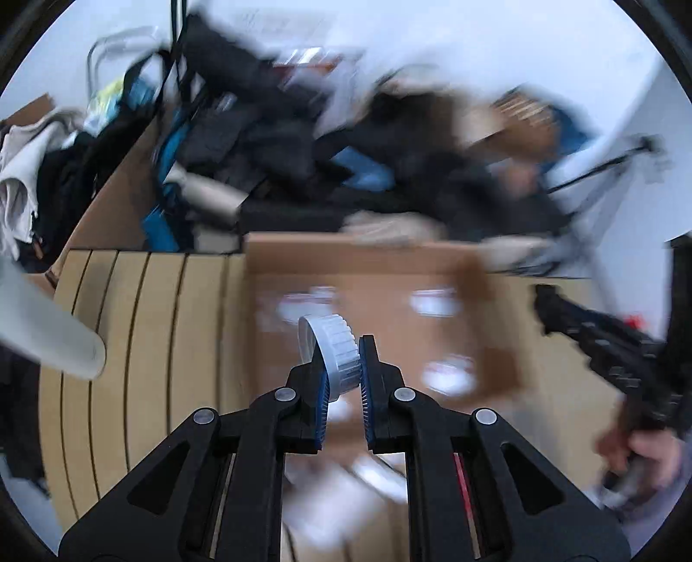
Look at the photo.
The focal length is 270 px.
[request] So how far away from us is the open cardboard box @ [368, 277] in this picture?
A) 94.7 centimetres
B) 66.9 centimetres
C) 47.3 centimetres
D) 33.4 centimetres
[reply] D
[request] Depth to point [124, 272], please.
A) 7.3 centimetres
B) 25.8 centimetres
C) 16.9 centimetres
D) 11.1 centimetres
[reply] B
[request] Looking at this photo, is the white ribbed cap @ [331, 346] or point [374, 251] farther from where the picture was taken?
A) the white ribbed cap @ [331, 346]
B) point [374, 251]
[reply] B
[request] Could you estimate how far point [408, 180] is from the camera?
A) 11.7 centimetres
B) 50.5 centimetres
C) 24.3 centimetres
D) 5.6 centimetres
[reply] B
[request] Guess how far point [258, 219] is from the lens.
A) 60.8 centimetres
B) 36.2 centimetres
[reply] B
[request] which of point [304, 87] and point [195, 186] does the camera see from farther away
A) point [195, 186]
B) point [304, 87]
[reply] B
